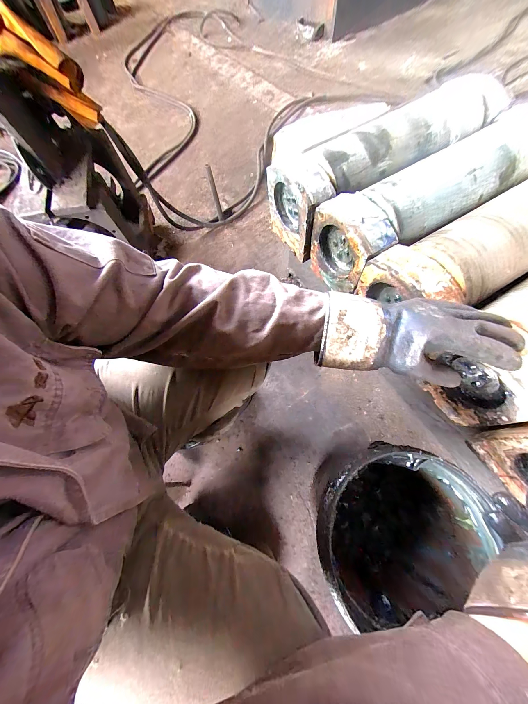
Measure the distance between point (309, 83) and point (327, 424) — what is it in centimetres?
161.8

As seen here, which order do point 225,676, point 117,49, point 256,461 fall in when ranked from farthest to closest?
point 117,49
point 256,461
point 225,676

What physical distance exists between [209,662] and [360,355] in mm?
354

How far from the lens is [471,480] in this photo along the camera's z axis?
0.40m

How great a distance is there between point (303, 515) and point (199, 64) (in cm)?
197.6

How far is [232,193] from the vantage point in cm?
111.8

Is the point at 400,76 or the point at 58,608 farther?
the point at 400,76

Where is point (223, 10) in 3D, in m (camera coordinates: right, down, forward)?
(-0.185, -1.554, 1.094)

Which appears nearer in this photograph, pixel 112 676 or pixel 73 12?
pixel 112 676

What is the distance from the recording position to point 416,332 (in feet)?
0.97

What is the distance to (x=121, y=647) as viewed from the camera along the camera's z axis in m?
0.25

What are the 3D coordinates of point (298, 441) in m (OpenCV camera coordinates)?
(0.108, 0.282, 0.762)

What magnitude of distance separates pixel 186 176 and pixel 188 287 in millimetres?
1069

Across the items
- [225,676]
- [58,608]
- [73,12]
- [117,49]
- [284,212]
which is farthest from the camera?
[73,12]

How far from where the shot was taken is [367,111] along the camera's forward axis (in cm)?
112.3

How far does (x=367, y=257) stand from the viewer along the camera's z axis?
42.3cm

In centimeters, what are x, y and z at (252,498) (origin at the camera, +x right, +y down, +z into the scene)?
(-3.4, 43.0, 70.9)

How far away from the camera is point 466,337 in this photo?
285mm

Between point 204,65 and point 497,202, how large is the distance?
1.55 meters

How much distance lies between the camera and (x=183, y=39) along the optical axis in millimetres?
1159

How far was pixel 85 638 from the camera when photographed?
169 mm

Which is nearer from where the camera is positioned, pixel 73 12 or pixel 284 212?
pixel 284 212

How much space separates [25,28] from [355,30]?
160.4 centimetres
